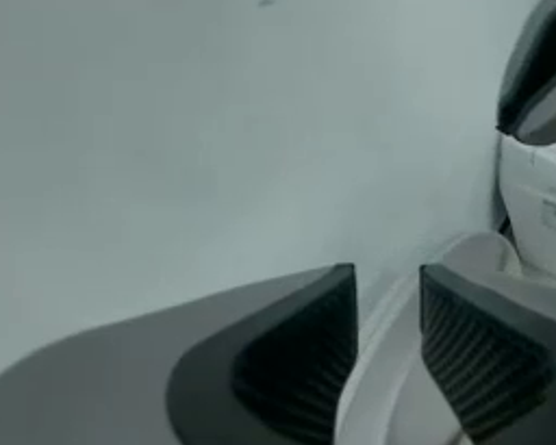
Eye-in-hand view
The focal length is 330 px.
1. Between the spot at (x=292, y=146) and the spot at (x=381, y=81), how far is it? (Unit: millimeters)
185
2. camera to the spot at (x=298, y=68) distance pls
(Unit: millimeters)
372
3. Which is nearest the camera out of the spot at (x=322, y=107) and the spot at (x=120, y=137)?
spot at (x=120, y=137)
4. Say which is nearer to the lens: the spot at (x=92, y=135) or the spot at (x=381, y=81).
spot at (x=92, y=135)
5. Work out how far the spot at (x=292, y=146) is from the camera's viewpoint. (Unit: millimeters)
409
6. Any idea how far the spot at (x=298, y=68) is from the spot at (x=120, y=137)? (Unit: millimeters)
212
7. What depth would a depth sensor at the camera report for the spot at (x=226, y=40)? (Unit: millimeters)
319
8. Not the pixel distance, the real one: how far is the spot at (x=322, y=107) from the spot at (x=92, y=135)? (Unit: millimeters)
267
